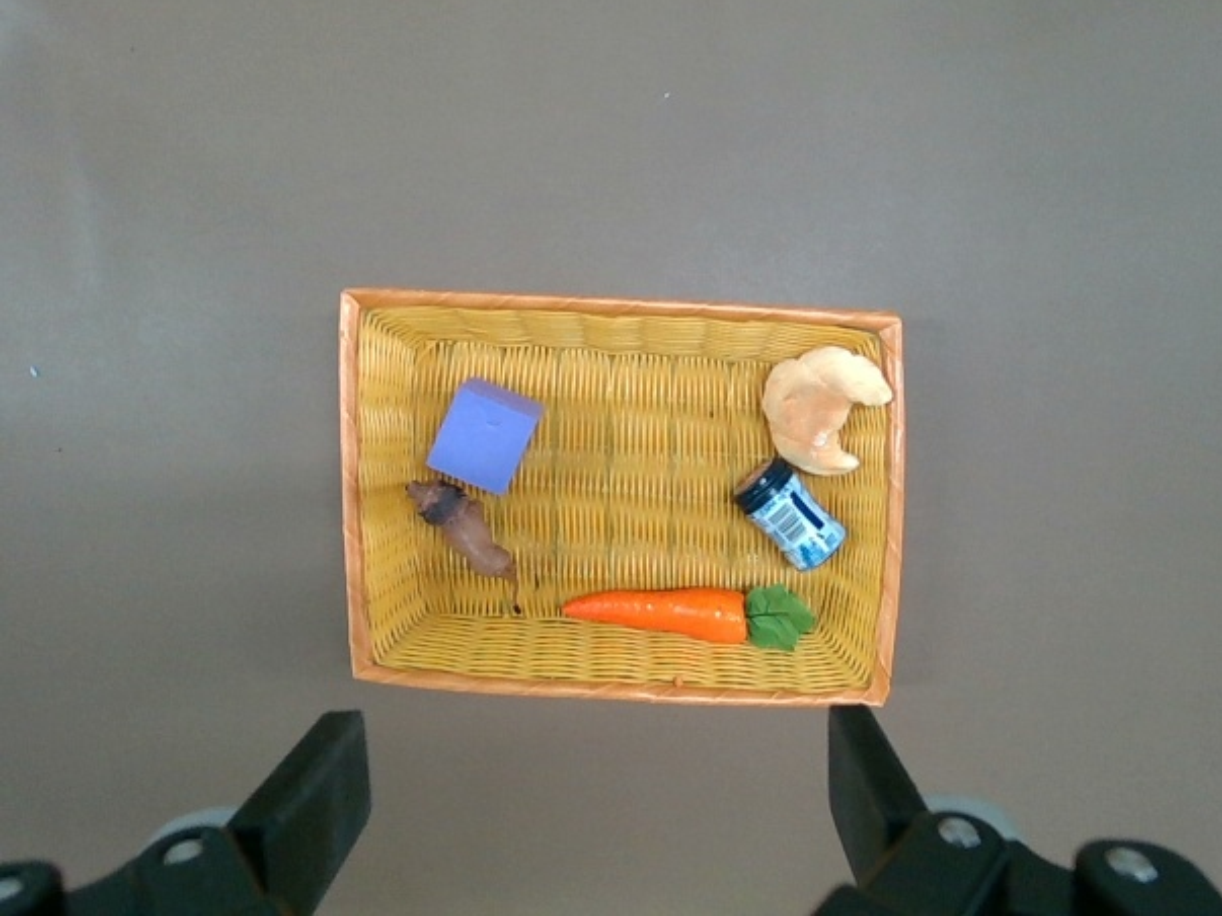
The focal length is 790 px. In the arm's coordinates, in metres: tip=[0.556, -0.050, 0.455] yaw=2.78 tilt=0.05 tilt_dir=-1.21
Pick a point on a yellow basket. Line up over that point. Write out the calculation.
Yellow basket: at (651, 430)
Spot straight below the gripper: (651, 464)
Error right in the image ~ 0.000 m
Error up in the image ~ 0.026 m
Image right, in the arm's axes = (cos(yaw), sin(yaw)) = (cos(2.78), sin(2.78)) = (-0.935, 0.354)
Image up, in the arm's axes = (-sin(yaw), cos(yaw)) = (-0.354, -0.935)
Move = error right * image right + error up * image up = 0.000 * (-0.935, 0.354) + 0.026 * (-0.354, -0.935) = (-0.009, -0.024) m
Goal = tip + move = (0.556, -0.050) + (-0.009, -0.024) = (0.547, -0.074) m
Length of the move = sqrt((-0.009)**2 + (-0.024)**2) = 0.026 m
Lined up before the move (within 0.02 m)? 0.026 >= 0.02, so no
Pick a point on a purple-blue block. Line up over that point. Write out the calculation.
Purple-blue block: at (489, 428)
Spot straight below the gripper: (651, 464)
Error right in the image ~ -0.111 m
Error up in the image ~ 0.033 m
Image right, in the arm's axes = (cos(yaw), sin(yaw)) = (cos(2.78), sin(2.78)) = (-0.935, 0.354)
Image up, in the arm's axes = (-sin(yaw), cos(yaw)) = (-0.354, -0.935)
Move = error right * image right + error up * image up = -0.111 * (-0.935, 0.354) + 0.033 * (-0.354, -0.935) = (0.092, -0.070) m
Goal = tip + move = (0.556, -0.050) + (0.092, -0.070) = (0.648, -0.120) m
Length of the move = sqrt(0.092**2 + (-0.070)**2) = 0.116 m
Lined up before the move (within 0.02 m)? 0.116 >= 0.02, so no
